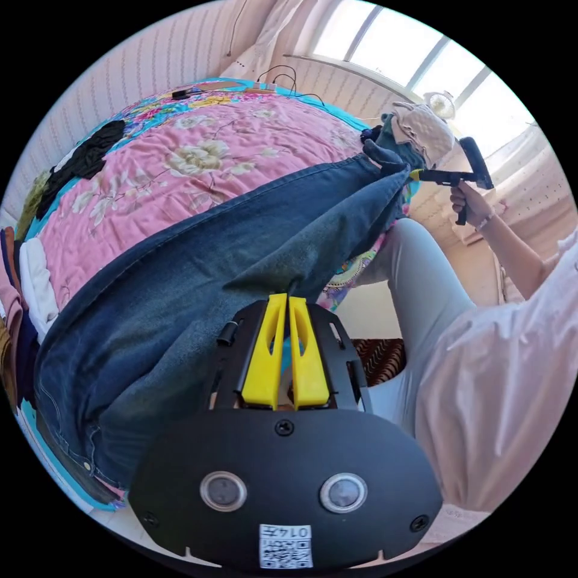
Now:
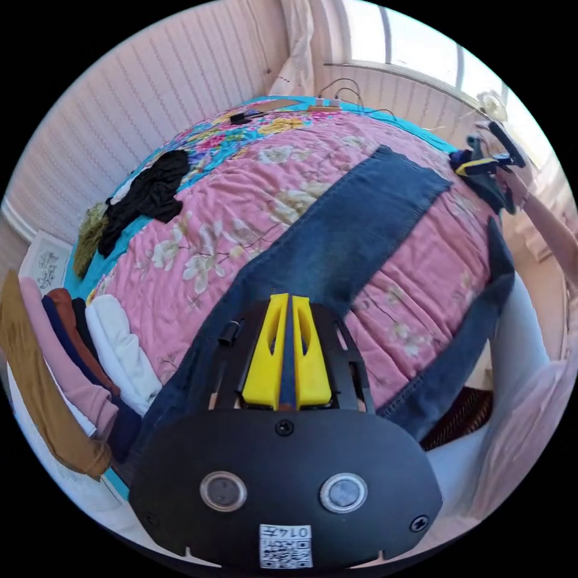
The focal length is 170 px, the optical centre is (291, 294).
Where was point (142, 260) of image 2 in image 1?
[66, 210]
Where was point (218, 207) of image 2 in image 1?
[128, 161]
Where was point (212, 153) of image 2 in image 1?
[144, 123]
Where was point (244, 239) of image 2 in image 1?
[139, 183]
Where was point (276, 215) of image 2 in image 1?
[169, 164]
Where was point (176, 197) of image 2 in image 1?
[103, 158]
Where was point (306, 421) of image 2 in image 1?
on the gripper
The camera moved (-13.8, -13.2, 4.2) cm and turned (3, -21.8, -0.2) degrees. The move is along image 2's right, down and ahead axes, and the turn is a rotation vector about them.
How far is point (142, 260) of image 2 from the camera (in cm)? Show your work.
Same point in image 1: (66, 210)
Lens distortion: too large to triangulate
Depth ≈ 33.5 cm
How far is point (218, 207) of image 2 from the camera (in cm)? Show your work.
Same point in image 1: (128, 161)
Lens distortion: too large to triangulate
Depth ≈ 35.0 cm
